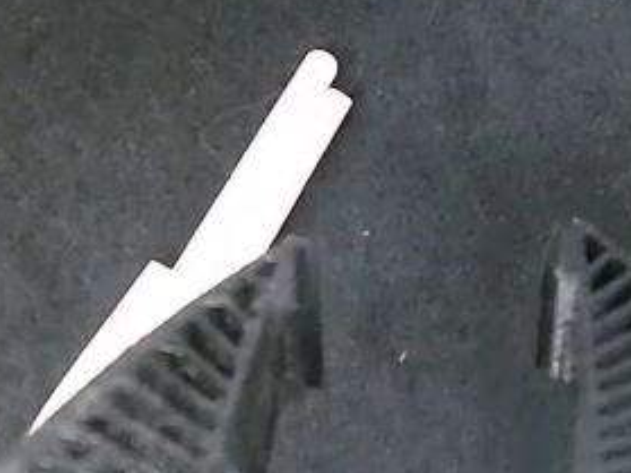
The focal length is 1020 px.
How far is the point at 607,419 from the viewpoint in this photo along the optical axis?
0.101 m

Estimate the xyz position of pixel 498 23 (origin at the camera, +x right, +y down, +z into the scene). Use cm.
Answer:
(3.0, -3.5, 16.6)

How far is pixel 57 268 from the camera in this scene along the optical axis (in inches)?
6.70

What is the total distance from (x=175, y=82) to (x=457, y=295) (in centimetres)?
5.8

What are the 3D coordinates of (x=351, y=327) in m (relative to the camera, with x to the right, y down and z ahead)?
(0.006, 0.014, 0.165)

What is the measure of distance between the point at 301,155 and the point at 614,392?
76 mm

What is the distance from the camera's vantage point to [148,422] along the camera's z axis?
0.332 feet

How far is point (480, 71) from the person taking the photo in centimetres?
16.6

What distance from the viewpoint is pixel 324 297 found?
165 mm

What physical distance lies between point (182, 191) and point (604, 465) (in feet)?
0.304

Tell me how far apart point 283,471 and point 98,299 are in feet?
0.131

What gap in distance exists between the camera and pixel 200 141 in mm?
170

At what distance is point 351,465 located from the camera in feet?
0.535

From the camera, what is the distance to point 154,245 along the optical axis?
16.9 centimetres

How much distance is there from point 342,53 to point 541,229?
1.72 inches

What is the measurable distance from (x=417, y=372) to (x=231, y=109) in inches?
2.05

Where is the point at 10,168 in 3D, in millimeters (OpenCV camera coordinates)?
(-50, -11, 172)

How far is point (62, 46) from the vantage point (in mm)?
173
